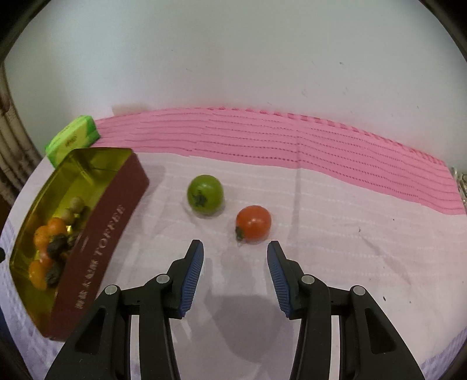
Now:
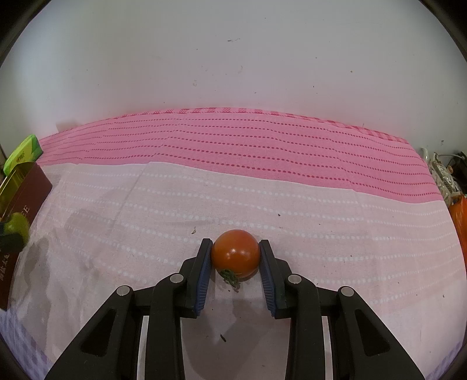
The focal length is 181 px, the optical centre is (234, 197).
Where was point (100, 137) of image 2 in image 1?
[201, 128]
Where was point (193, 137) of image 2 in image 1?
[320, 148]
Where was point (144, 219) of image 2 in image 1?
[323, 223]
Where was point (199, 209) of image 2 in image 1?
[357, 215]
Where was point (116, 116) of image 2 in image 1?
[209, 107]
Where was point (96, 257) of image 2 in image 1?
hidden
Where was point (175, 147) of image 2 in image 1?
[311, 156]
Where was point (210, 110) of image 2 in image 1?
[317, 121]
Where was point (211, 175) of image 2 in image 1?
[352, 187]
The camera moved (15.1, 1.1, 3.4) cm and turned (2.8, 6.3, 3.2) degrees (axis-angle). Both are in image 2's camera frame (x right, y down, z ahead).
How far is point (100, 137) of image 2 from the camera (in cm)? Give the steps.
Match in image 1: (201, 128)
Lens distortion: too large to triangulate
Estimated depth ≈ 24.5 cm
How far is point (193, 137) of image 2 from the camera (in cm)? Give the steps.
Match in image 1: (320, 148)
Lens distortion: too large to triangulate
Estimated depth ≈ 22.2 cm
